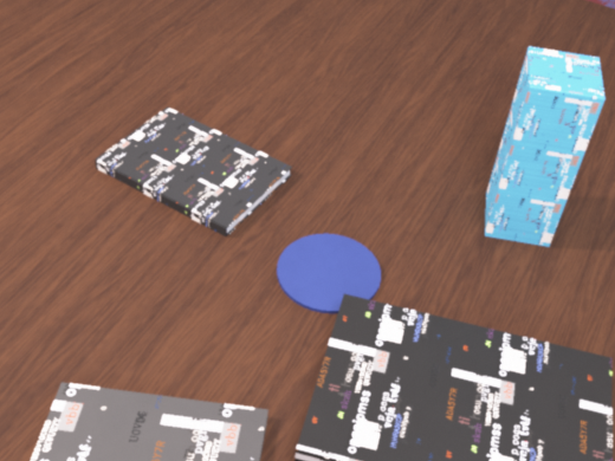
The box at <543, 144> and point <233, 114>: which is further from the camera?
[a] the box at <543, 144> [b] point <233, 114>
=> [b]
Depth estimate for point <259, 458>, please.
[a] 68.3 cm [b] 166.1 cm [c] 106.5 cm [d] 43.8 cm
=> [a]
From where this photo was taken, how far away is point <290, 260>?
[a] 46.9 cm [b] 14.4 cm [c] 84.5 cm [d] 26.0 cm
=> [c]
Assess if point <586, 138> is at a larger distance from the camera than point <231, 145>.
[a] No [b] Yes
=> [a]
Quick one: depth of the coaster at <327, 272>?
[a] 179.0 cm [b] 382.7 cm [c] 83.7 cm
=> [c]
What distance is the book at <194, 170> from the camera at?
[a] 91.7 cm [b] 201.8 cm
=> [a]
